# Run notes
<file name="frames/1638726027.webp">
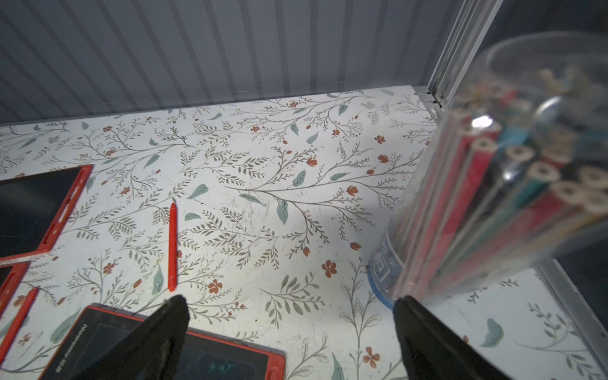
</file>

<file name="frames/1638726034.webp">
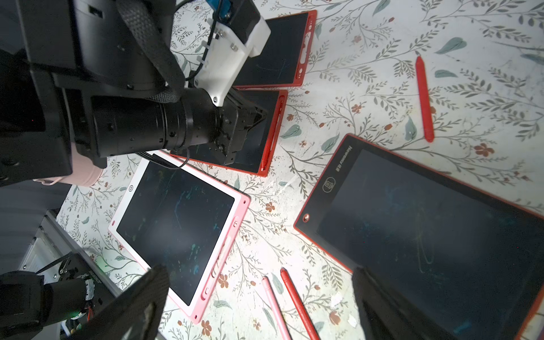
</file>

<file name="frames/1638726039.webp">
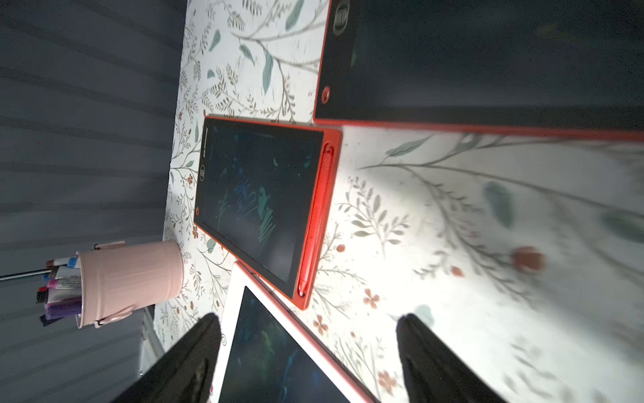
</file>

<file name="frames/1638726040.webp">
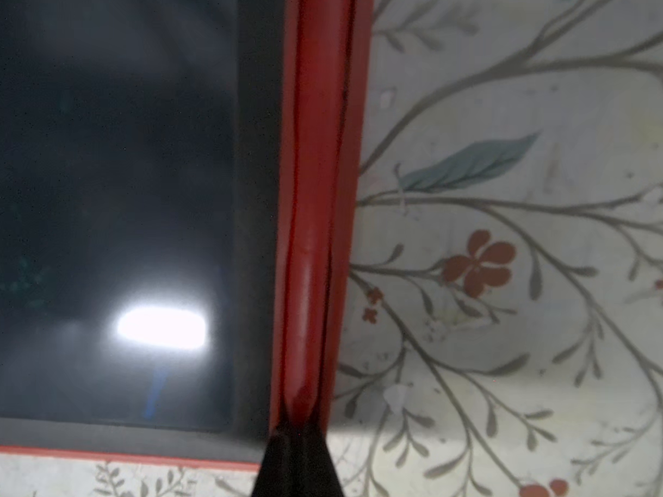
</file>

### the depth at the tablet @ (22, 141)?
7.0 centimeters.

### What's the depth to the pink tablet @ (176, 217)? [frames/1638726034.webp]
33.8 centimeters.

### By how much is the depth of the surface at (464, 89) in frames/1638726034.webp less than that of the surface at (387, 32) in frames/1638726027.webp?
14.2 centimeters.

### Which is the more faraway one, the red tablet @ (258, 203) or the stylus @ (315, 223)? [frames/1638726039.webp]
The red tablet.

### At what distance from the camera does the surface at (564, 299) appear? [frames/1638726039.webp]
9.8 centimeters.

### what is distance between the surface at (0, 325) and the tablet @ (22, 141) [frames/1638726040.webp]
4.3 centimeters.

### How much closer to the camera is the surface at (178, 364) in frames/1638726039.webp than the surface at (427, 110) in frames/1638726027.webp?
31.7 centimeters.

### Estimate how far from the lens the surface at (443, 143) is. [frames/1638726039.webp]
12.9 centimeters.

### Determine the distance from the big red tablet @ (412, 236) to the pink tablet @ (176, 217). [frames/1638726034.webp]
34.2 centimeters.

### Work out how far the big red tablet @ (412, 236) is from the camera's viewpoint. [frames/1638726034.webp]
20.8 centimeters.

